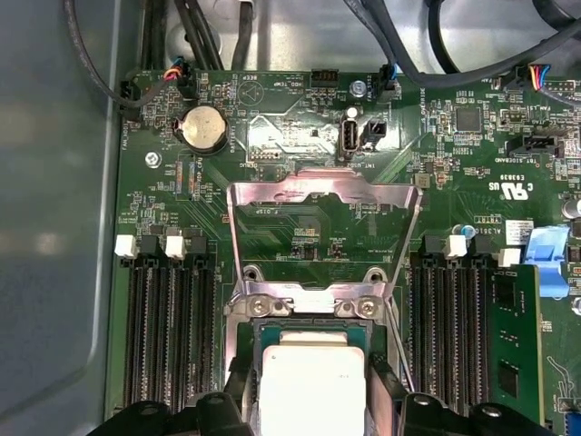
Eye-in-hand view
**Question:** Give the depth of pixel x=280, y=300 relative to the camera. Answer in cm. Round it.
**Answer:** It's 15cm away.

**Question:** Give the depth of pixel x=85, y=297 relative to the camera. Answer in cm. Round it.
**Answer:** It's 15cm away.

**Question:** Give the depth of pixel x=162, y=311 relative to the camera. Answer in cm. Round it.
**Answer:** It's 16cm away.

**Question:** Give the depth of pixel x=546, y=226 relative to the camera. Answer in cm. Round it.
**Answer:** It's 16cm away.

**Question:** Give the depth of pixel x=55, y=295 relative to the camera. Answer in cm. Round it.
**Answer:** It's 13cm away.

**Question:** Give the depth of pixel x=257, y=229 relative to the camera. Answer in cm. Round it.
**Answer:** It's 16cm away.

